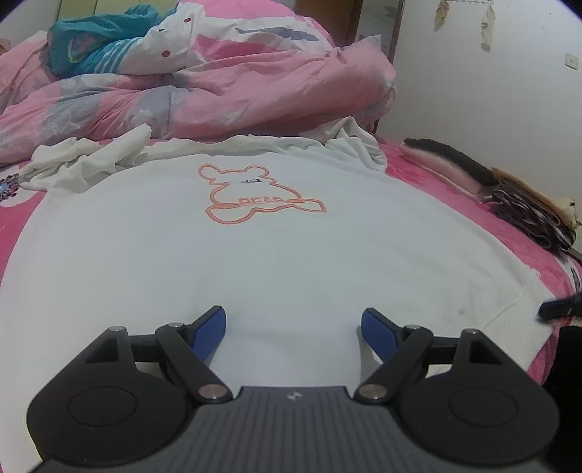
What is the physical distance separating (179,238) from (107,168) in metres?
0.18

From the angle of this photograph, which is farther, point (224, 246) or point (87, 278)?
point (224, 246)

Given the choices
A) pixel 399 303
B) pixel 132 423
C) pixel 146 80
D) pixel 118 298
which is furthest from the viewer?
pixel 146 80

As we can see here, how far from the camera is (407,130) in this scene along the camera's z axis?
1800 millimetres

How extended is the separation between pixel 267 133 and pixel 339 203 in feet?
1.10

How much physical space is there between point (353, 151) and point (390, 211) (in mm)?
232

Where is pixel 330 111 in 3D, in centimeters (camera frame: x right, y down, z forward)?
(9.3, -34.1, 61.4)

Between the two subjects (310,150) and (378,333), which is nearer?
(378,333)

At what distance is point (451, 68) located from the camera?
4.265ft

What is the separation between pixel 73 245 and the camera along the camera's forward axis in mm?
179

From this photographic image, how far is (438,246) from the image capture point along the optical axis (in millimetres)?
289

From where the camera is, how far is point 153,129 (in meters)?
0.51

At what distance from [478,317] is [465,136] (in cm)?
167.5

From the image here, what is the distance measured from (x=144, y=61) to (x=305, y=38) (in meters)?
0.47

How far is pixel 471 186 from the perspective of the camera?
56.9 cm

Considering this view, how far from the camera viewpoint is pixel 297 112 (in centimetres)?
55.8

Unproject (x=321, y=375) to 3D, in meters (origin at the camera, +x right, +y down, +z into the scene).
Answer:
(0.015, 0.070, 0.136)

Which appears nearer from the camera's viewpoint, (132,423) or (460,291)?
(132,423)

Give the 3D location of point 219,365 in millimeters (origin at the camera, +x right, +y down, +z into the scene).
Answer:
(-39, 63, 131)

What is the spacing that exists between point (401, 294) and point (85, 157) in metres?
0.40

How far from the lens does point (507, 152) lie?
111.8cm

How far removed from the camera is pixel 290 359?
0.14 m

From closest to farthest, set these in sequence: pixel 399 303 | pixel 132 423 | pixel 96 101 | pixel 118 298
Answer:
pixel 132 423, pixel 118 298, pixel 399 303, pixel 96 101
